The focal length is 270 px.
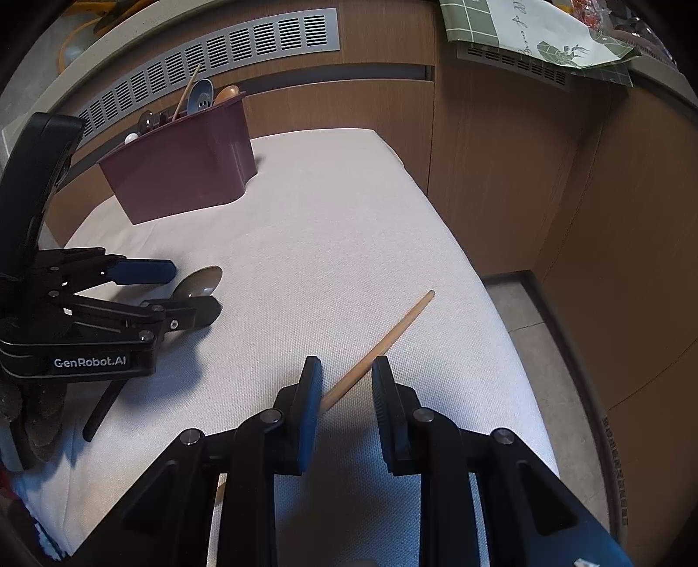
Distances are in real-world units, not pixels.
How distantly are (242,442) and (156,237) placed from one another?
257 mm

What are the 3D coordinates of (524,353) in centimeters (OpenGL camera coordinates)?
(51.9, -16.7, -65.0)

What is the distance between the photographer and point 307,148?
0.324 m

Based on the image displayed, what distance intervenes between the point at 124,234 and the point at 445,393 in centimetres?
37.3

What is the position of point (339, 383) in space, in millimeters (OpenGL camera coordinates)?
(-4, -42, -123)

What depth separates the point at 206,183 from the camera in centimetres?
22.6

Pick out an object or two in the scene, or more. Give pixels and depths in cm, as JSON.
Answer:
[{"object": "chopstick", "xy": [384, 345], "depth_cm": 13.5}]

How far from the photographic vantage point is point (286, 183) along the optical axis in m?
0.258

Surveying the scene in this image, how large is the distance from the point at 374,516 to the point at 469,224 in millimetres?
602

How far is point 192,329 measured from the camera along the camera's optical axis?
14.8cm

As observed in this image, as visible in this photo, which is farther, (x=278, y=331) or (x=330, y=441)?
(x=278, y=331)

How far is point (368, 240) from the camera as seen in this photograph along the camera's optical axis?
187 millimetres

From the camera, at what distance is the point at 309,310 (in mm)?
153

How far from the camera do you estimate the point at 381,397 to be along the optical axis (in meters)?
0.092

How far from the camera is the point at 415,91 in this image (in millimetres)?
332

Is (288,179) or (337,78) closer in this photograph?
(288,179)

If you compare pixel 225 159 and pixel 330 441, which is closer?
pixel 330 441

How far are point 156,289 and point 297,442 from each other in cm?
17.7
